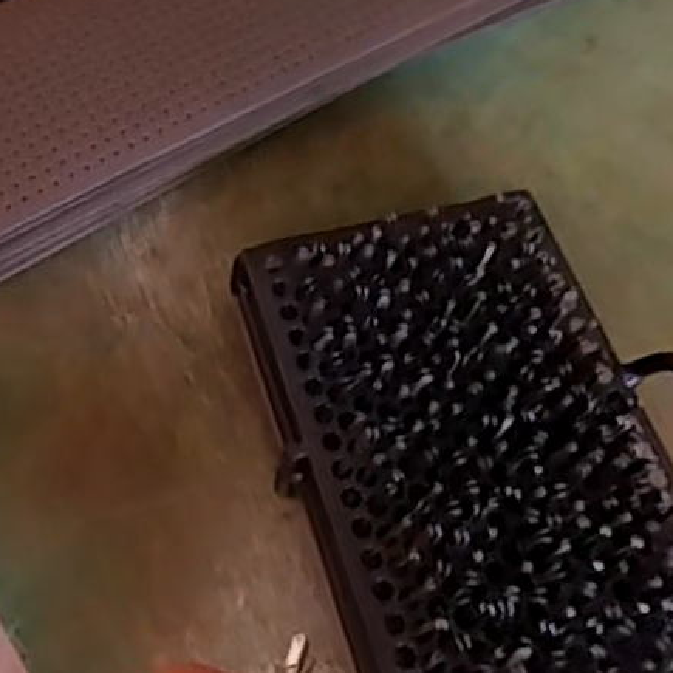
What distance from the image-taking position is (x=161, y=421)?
0.455 metres

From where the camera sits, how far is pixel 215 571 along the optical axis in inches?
17.03

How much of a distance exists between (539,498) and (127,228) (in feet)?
0.832

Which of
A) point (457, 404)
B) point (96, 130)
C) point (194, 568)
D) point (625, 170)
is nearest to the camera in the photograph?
point (457, 404)

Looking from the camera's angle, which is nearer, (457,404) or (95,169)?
(457,404)

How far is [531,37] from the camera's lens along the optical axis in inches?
23.37

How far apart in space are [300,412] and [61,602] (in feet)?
0.437

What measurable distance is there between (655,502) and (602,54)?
0.321 meters

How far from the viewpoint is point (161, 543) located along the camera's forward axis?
0.434 m

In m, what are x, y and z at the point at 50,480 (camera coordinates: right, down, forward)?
(-0.131, 0.066, 0.438)

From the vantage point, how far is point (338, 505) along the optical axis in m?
0.386

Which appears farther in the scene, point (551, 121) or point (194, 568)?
point (551, 121)

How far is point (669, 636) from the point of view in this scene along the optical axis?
1.189ft

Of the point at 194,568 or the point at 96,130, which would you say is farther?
the point at 96,130

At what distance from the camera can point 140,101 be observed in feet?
1.609

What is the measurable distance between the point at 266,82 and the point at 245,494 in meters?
0.218

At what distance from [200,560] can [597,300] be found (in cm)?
24.8

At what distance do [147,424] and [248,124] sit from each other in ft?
0.557

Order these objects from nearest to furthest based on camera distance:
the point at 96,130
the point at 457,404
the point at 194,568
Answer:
1. the point at 457,404
2. the point at 194,568
3. the point at 96,130

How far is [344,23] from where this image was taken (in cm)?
53.2

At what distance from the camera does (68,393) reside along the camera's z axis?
458 mm

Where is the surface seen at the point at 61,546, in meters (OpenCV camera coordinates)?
(-0.122, 0.093, 0.426)

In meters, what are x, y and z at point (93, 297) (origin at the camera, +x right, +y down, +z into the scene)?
(-0.124, -0.019, 0.480)
